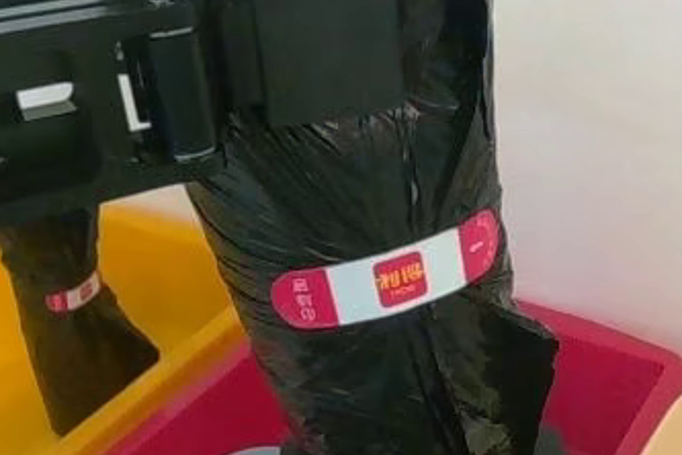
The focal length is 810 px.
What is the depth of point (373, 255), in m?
0.106
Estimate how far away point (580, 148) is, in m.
0.347
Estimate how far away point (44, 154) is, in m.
0.094
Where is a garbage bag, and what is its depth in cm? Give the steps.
Pixel: (84, 347)
Endpoints: (23, 334), (116, 303)
Size in the image = √((116 − 23)² + (334 − 303)²) = 98 px
Real size ≈ 4.4 cm
Distance from the camera = focal length × real size / size in the image = 810 × 4.4 / 98 = 36.4 cm
